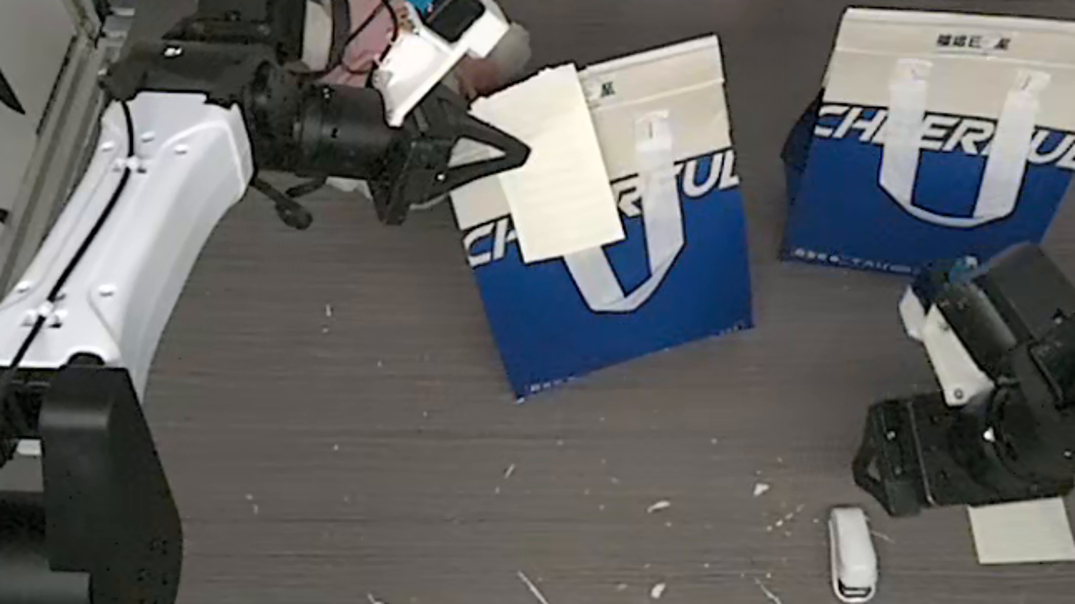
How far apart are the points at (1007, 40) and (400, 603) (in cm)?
56.7
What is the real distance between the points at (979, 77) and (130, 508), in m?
0.612
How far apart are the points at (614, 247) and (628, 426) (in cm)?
17.9
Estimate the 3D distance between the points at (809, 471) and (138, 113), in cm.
55.1
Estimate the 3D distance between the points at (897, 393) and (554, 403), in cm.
26.2
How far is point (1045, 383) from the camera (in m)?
0.636
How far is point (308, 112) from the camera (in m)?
0.730
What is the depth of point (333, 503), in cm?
91.5
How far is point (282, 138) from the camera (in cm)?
68.0
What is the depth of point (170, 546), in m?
0.522
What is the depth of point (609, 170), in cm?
83.7
